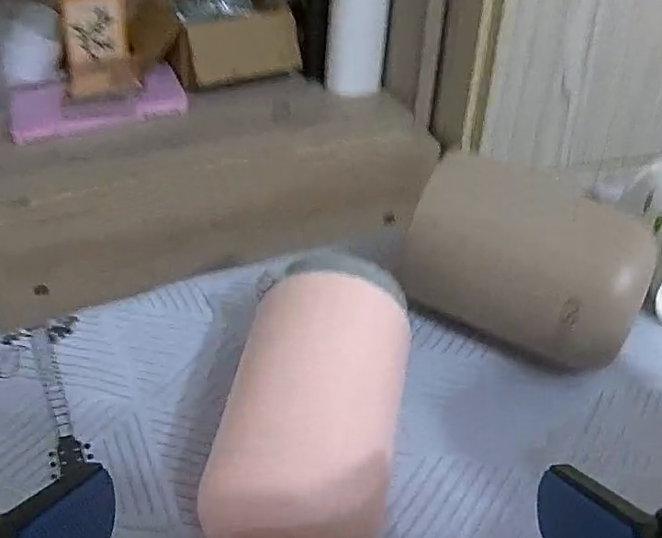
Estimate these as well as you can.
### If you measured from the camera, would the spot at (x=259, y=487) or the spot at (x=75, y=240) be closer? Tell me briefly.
The spot at (x=259, y=487), by the look of it.

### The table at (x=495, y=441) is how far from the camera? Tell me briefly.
Roughly 27.6 cm from the viewpoint.

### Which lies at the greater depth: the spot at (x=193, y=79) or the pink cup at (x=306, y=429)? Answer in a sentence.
The more distant is the spot at (x=193, y=79).

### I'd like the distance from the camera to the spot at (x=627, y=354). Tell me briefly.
32.0 cm or so.

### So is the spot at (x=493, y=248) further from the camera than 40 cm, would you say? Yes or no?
No.

